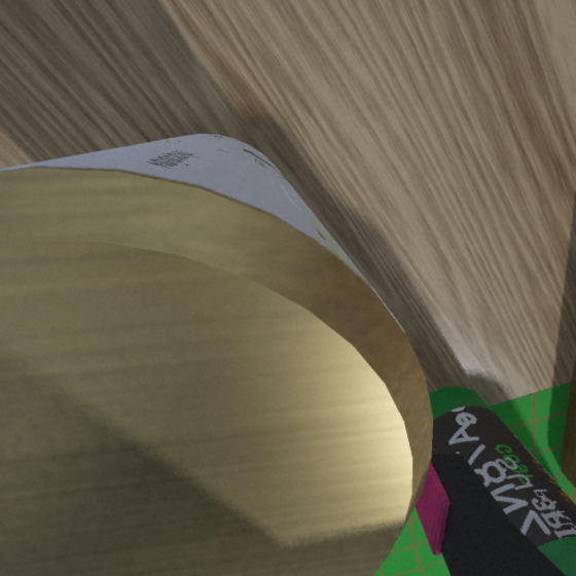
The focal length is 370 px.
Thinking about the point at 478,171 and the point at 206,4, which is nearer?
the point at 206,4

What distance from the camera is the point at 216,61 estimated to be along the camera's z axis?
125 mm

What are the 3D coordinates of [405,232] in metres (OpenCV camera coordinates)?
(0.050, -0.023, 0.157)

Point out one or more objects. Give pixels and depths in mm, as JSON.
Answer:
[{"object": "bottle", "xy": [506, 472], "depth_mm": 147}, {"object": "can", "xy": [194, 374], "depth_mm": 29}]

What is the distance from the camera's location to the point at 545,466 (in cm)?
22.9

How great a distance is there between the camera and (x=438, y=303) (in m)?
0.17

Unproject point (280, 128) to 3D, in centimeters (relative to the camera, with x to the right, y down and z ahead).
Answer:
(-0.3, -5.8, 13.5)

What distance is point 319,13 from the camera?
122mm

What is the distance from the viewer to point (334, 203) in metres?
0.15

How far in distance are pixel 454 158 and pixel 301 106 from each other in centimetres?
6.4

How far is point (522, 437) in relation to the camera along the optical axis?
0.22 meters

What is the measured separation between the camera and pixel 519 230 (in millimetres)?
163

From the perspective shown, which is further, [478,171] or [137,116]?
[478,171]

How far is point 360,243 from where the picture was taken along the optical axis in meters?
0.16

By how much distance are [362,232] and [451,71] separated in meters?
0.07

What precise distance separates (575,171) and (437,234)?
6.2 cm

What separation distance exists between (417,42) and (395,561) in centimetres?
30.0

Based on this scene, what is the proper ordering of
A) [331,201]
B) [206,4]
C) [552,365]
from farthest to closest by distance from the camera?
[552,365] > [331,201] > [206,4]
